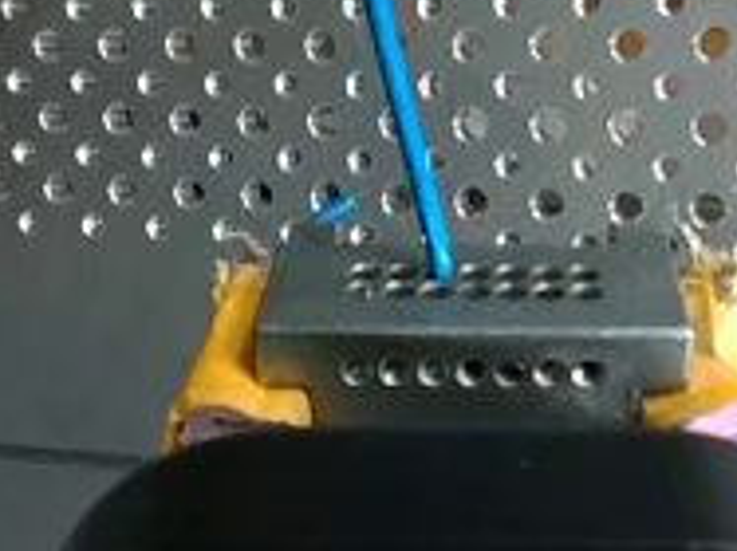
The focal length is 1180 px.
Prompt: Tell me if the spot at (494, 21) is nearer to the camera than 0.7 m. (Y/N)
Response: Y

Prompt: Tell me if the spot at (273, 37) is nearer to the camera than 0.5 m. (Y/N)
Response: Y

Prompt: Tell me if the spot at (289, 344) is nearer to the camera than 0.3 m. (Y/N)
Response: Y

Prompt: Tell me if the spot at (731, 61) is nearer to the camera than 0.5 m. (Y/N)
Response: Y

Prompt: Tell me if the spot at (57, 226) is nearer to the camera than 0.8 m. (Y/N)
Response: Y

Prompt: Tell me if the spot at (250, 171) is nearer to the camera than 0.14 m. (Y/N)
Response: N

